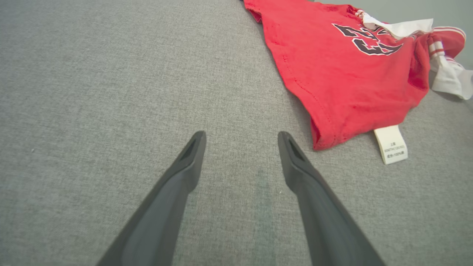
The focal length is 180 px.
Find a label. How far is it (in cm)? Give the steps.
Location: (391, 144)
Opposite edges: (386, 127), (397, 162)
Span in pixels = sqrt((397 - 386)^2 + (162 - 127)^2) = 37 px
Real span ≈ 3.1 cm
Depth = focal length * real span / span in pixels = 180 * 3.1 / 37 = 15.1 cm
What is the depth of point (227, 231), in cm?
11.2
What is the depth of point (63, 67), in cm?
14.7
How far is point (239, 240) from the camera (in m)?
0.11
